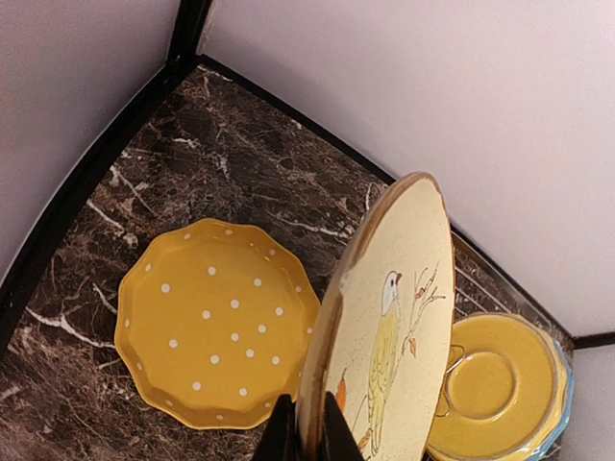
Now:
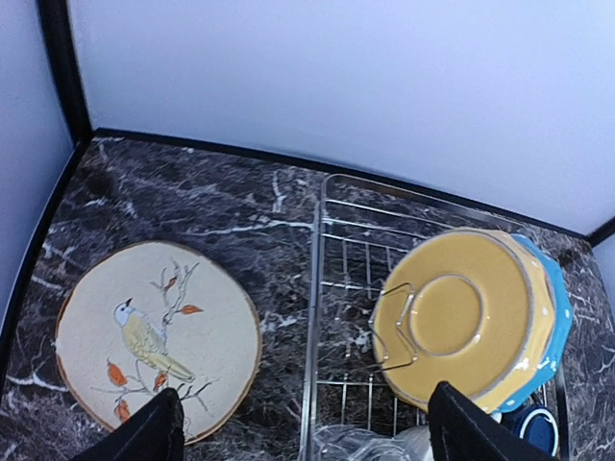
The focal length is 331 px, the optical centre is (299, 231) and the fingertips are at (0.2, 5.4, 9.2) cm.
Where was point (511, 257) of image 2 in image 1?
[550, 362]
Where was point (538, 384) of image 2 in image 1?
out of view
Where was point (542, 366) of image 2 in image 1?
[534, 453]
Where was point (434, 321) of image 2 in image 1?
[470, 387]
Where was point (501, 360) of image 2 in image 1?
[511, 439]
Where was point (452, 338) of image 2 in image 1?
[479, 406]
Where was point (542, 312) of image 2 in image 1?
[555, 414]
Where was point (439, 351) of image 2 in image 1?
[465, 412]
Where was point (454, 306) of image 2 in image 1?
[490, 381]
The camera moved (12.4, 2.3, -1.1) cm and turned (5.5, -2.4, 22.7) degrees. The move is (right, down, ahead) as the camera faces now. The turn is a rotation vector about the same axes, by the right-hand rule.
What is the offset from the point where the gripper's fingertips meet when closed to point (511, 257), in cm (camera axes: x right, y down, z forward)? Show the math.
Match in image 1: (550, 362)
Lens distortion: too large to triangulate
Estimated depth ~ 24.4 cm
Right of the camera ~ 18.3 cm
Down from the camera ~ 2.3 cm
From the fingertips = (right, down, depth) - fingertips = (18.3, 2.3, 24.4) - (0.2, 5.4, 9.2) = (18.1, -3.1, 15.2) cm
Between the fingers? no
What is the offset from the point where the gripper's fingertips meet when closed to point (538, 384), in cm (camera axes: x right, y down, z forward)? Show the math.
Match in image 1: out of view, so can't triangulate
Estimated depth ~ 21.1 cm
Right of the camera ~ 20.6 cm
Down from the camera ~ 13.2 cm
From the fingertips = (right, down, depth) - fingertips = (20.6, 13.2, 21.1) - (0.2, 5.4, 9.2) = (20.4, 7.8, 11.9) cm
Between the fingers? no
